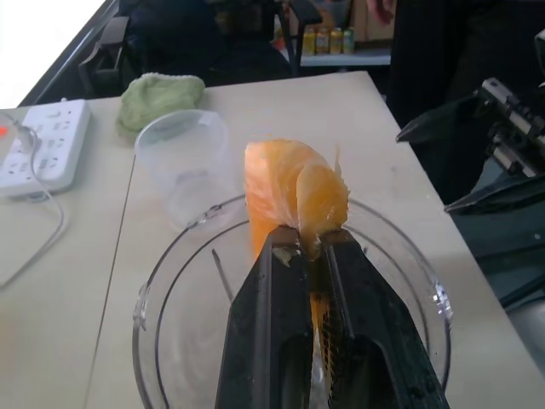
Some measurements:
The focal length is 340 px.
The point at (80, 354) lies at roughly 30.0 centimetres from the camera.
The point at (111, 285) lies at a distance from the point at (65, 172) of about 17.5 centimetres.
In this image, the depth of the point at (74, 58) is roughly 116.0 centimetres.
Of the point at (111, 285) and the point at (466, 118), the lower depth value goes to the point at (466, 118).
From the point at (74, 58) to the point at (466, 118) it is 131.9 centimetres.
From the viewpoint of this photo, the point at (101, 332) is 31.2 centimetres away.
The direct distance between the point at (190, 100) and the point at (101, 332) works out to 32.2 centimetres.
